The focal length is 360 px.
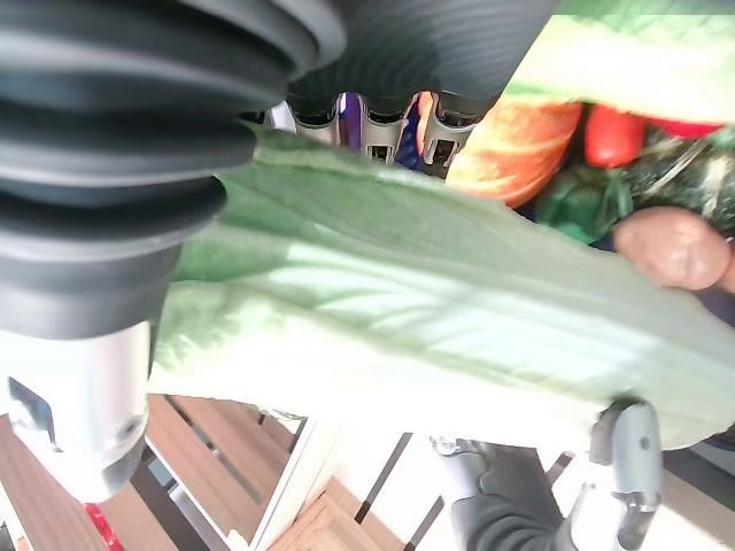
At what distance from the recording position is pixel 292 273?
95 millimetres

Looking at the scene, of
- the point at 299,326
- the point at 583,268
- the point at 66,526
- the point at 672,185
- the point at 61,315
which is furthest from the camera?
the point at 66,526

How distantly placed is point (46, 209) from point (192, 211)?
0.017 m

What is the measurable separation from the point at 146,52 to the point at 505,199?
0.362 m

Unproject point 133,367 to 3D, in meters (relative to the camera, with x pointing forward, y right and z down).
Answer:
(0.062, -0.036, 0.013)

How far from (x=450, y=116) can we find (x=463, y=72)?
0.026 m

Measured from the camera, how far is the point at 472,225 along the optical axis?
11.1 centimetres

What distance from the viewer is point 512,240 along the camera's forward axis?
114 millimetres

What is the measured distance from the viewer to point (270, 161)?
10.2cm

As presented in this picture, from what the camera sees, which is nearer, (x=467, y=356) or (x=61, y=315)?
(x=61, y=315)

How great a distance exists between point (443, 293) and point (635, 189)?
37.9cm

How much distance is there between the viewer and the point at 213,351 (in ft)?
0.296

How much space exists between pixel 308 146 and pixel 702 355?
0.489ft

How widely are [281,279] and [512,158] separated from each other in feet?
0.959

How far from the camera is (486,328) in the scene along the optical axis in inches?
4.30

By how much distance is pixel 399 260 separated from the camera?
0.335 ft

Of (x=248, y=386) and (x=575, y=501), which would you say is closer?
(x=248, y=386)

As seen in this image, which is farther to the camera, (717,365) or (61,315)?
(717,365)

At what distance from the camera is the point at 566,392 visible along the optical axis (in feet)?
0.393

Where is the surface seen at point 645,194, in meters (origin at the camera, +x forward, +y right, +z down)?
(0.365, 0.295, -0.098)

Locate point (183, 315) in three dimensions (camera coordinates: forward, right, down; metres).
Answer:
(0.088, -0.040, 0.005)

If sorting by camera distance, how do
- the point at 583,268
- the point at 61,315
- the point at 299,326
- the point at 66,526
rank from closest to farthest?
1. the point at 61,315
2. the point at 299,326
3. the point at 583,268
4. the point at 66,526

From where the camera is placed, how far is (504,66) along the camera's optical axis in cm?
8.8
